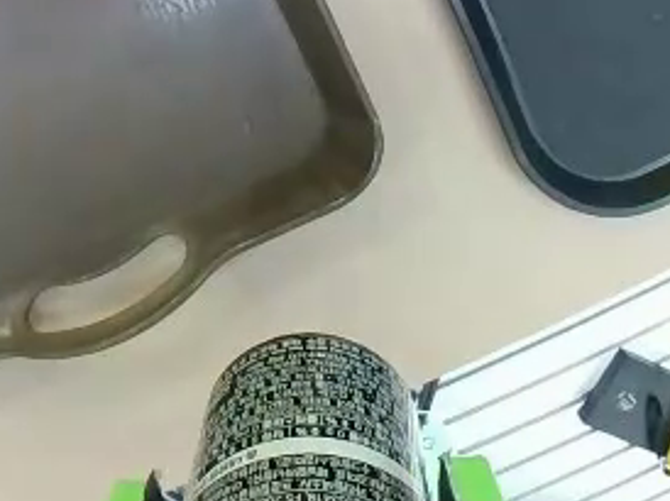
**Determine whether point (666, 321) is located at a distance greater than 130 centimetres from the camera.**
No

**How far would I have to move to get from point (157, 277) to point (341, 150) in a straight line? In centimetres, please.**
My estimate is 10.1 centimetres.

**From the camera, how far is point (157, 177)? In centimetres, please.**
I'd estimate 39.0 centimetres.

